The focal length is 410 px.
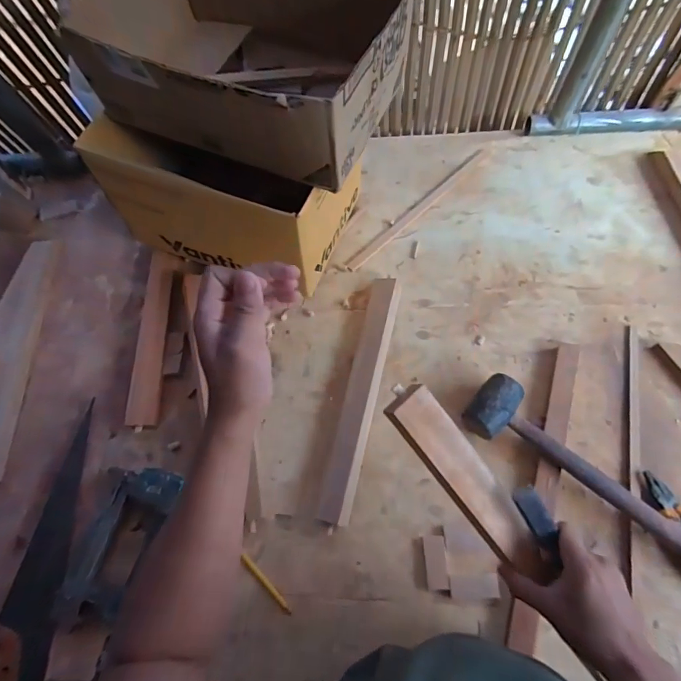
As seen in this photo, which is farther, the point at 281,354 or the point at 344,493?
the point at 281,354

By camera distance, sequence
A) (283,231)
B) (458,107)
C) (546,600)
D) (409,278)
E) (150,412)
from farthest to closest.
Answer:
(458,107) → (409,278) → (150,412) → (283,231) → (546,600)

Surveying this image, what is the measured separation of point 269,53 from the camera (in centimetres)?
66.6

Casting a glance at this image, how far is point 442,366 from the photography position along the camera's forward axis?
2.367ft

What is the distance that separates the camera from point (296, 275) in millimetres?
354

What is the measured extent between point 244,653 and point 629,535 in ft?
1.820

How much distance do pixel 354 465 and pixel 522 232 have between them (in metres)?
0.539

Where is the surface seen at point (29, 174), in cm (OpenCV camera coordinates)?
(-70.5, -37.8, 93.5)

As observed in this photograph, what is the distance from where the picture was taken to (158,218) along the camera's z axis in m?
0.693

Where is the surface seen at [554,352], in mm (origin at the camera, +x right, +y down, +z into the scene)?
(357, 19, 690)

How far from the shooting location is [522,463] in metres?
0.632

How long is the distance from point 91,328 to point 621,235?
1.004m

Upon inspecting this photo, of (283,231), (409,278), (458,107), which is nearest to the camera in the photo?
(283,231)

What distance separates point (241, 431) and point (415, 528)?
384 millimetres

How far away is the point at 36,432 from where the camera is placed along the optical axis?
27.46 inches

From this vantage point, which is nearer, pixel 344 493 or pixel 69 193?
pixel 344 493

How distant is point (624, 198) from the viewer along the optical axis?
0.795 m

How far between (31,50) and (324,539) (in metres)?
1.019

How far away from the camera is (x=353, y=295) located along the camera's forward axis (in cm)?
76.7

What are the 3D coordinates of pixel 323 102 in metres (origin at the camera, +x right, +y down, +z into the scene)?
(-0.018, -0.258, 0.442)

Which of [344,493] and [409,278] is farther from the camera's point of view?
[409,278]

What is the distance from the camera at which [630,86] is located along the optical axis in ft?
2.675

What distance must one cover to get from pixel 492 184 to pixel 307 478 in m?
0.667
